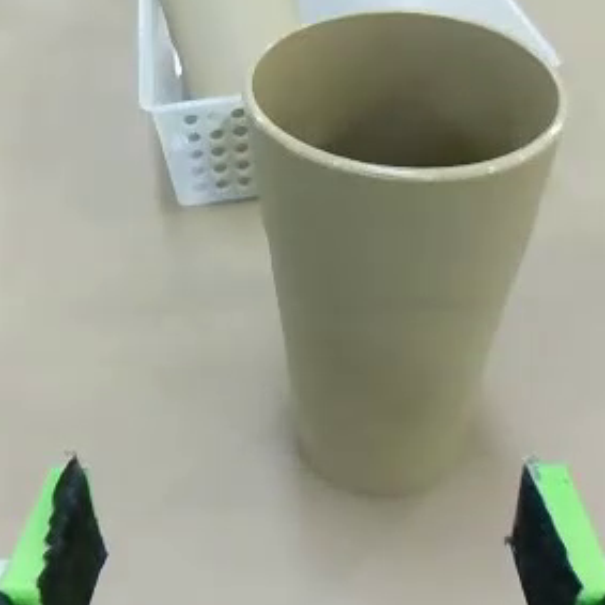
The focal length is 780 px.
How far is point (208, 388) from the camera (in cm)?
32.3
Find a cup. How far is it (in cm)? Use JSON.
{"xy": [407, 127], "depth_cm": 25.5}
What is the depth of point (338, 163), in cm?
17.1
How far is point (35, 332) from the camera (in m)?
0.347
